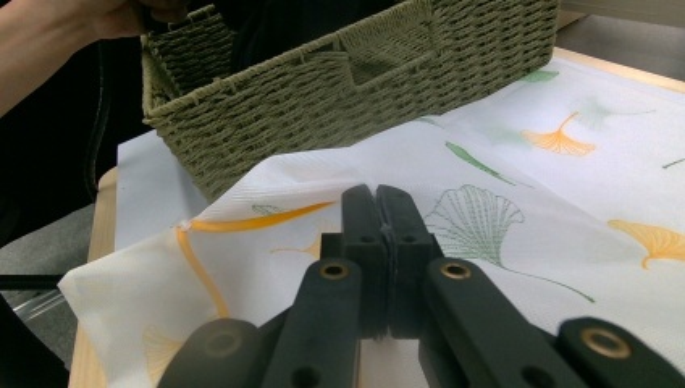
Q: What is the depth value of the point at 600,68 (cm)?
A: Looks like 34 cm.
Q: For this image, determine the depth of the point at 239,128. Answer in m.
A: 0.27 m.
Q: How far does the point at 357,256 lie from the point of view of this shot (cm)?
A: Roughly 9 cm.
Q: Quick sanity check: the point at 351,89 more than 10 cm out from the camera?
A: yes
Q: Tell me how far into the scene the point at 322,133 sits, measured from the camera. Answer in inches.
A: About 12 in from the camera.
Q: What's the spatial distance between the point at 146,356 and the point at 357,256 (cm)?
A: Straight line: 22 cm.
